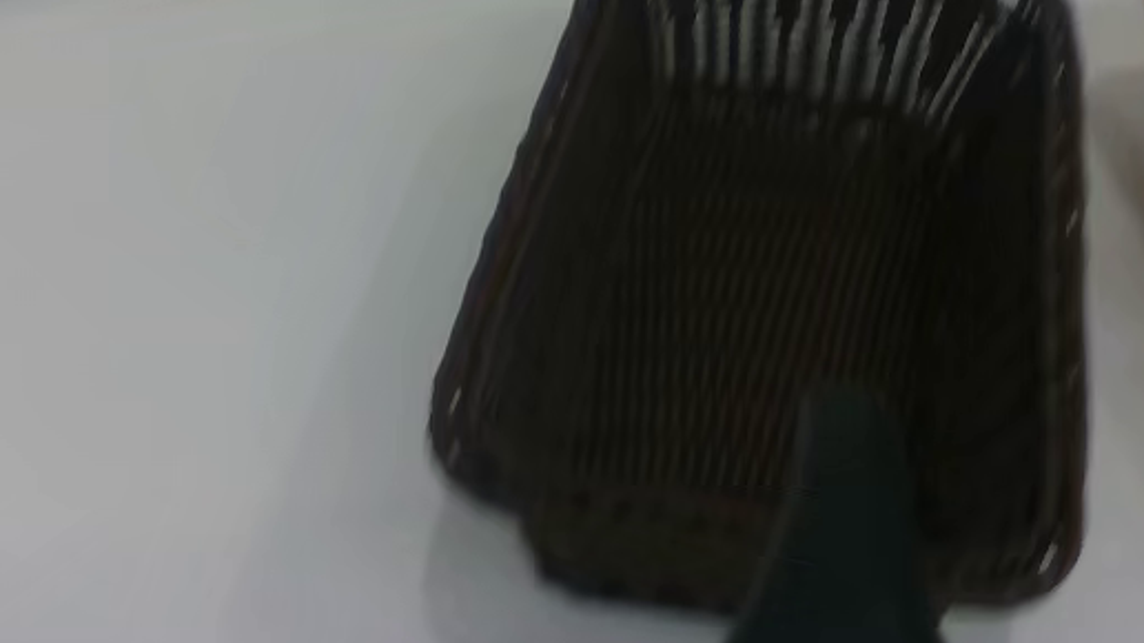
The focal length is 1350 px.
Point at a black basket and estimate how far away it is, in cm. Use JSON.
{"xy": [797, 171], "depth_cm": 66.6}
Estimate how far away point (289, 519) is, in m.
0.55
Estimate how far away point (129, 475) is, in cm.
55.7
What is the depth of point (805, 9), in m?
0.66
